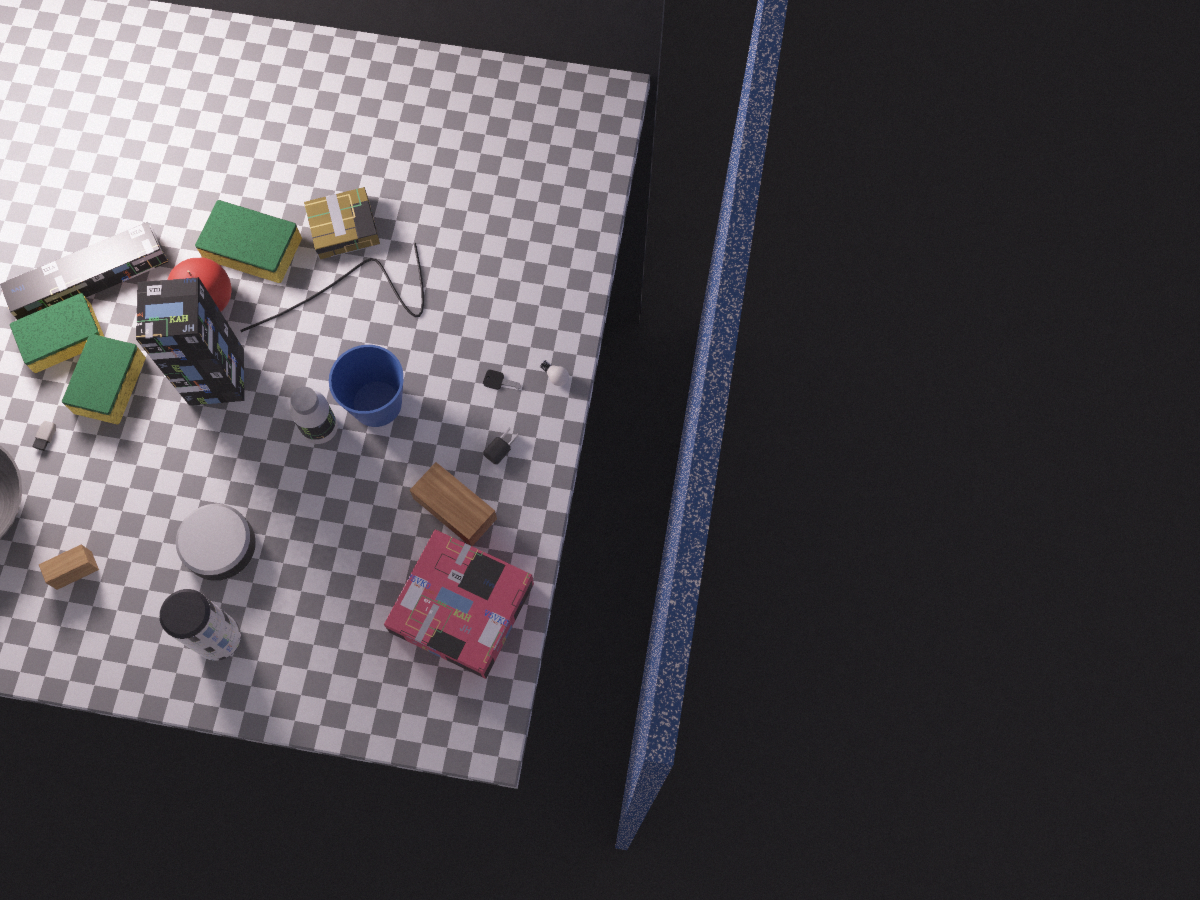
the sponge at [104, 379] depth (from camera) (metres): 1.55
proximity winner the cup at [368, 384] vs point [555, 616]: cup at [368, 384]
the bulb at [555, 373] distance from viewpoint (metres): 1.57
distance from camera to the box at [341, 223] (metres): 1.63
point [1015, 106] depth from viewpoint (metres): 2.64
